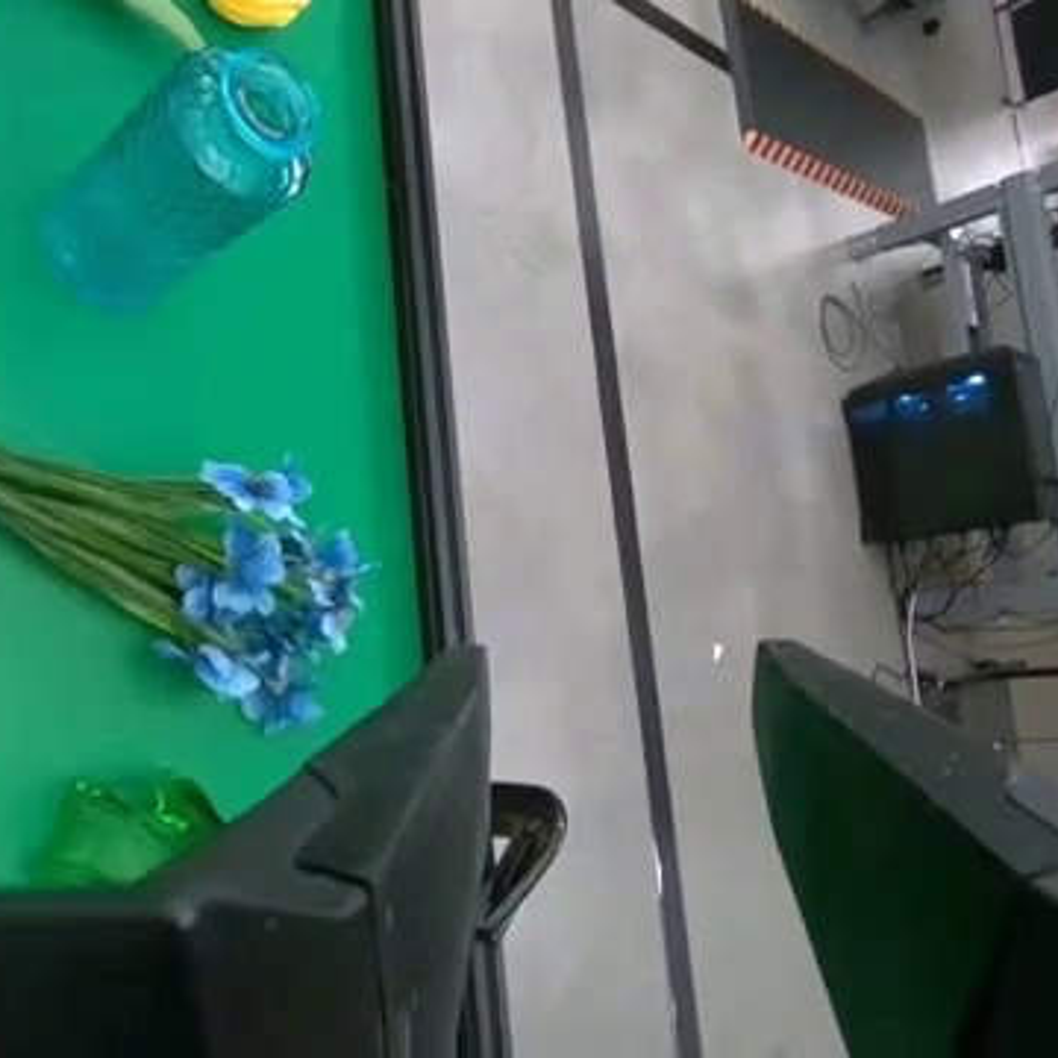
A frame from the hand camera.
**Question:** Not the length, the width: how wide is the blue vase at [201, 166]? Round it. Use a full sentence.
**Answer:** The real width of the blue vase at [201, 166] is roughly 2 in.

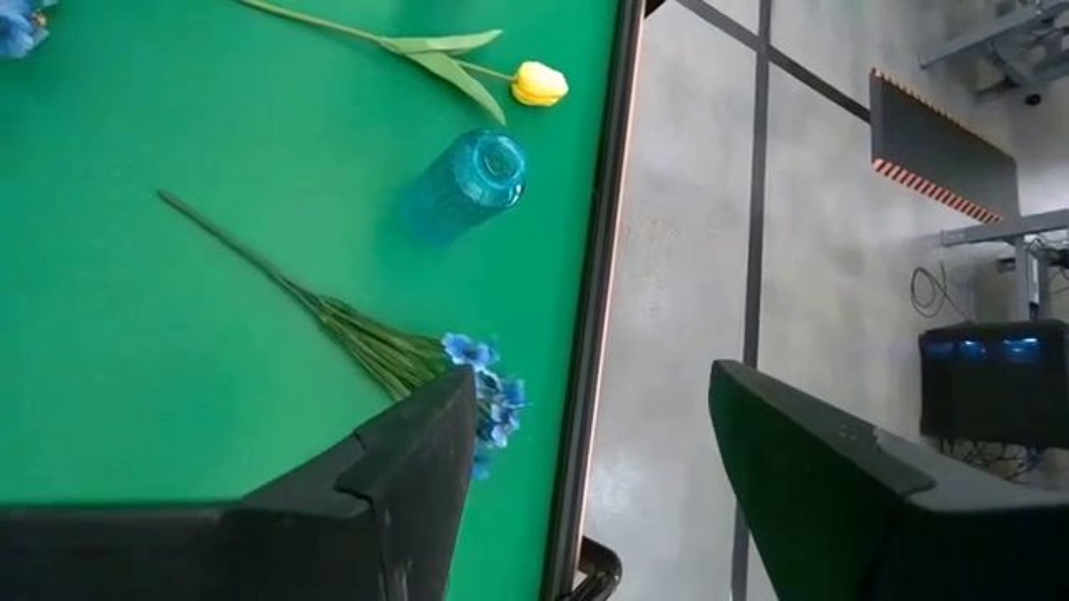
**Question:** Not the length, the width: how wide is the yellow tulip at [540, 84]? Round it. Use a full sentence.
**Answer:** The real width of the yellow tulip at [540, 84] is roughly 2 in.

